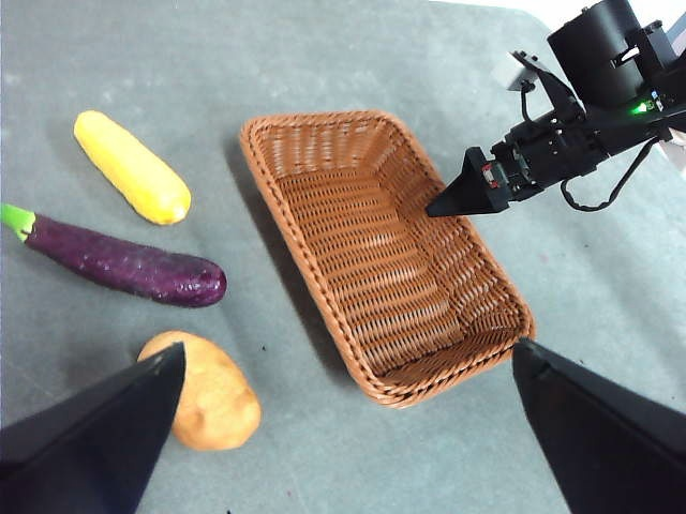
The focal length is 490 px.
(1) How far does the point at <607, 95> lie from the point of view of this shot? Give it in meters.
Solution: 0.354 meters.
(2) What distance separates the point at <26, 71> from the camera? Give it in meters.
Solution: 0.469 meters.
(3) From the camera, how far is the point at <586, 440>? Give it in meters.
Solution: 0.100 meters.
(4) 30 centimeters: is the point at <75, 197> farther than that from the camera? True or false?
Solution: True.
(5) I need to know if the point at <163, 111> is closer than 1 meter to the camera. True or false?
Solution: True.
